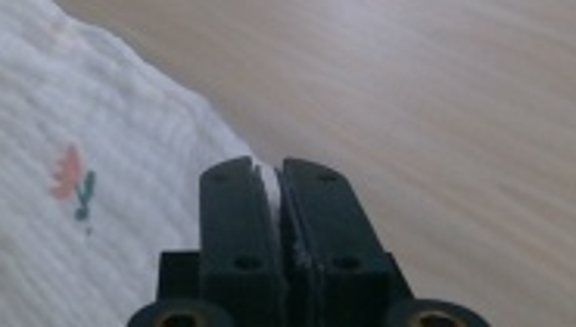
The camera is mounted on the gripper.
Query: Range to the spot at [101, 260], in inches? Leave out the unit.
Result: 6.2
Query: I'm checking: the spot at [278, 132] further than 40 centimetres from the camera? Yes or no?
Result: No.
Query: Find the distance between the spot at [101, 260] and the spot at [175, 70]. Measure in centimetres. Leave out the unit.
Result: 18.8
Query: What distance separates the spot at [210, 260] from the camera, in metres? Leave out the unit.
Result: 0.078
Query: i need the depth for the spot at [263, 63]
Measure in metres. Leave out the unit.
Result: 0.331
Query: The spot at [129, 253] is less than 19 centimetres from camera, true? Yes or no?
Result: Yes.
